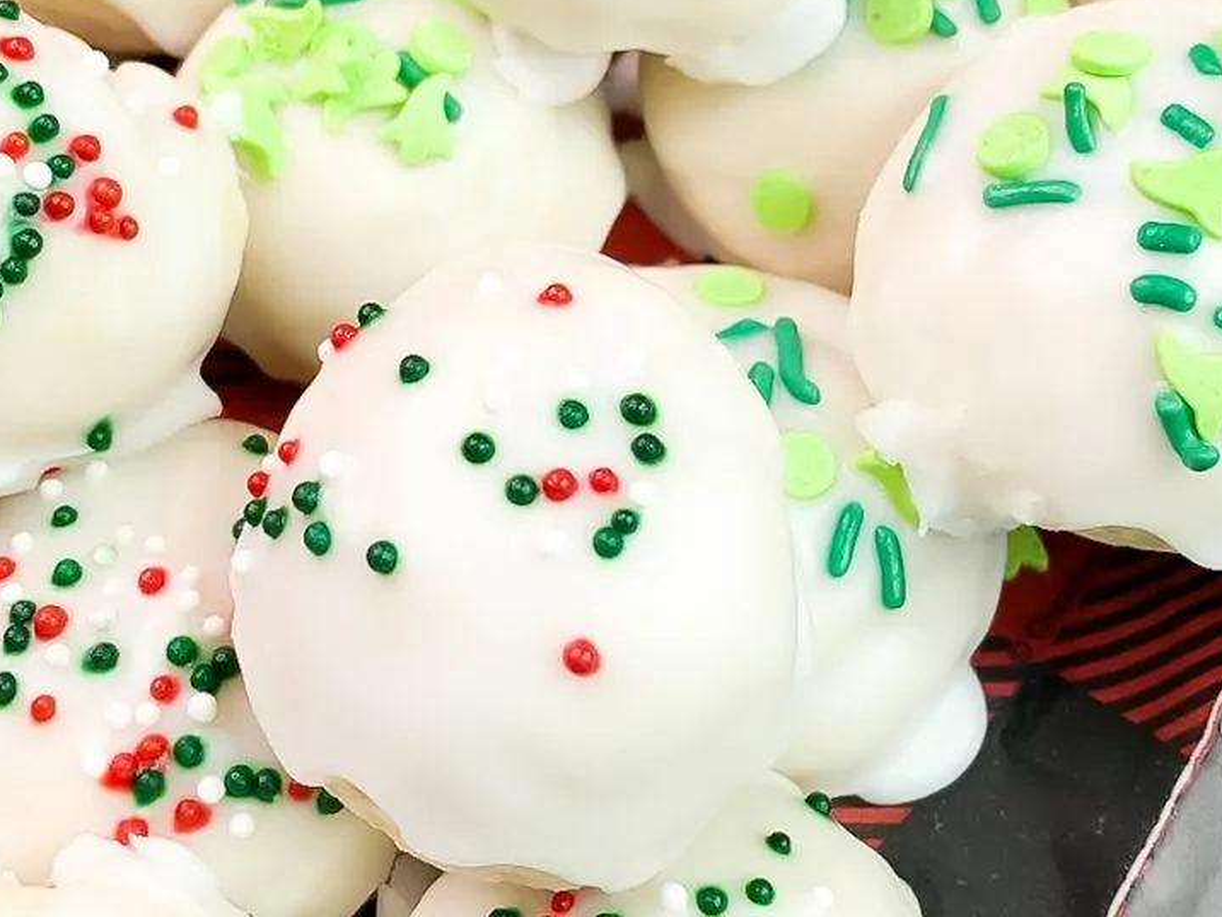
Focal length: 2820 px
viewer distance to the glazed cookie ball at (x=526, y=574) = 17.5 cm
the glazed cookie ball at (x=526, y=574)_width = 3.5 cm
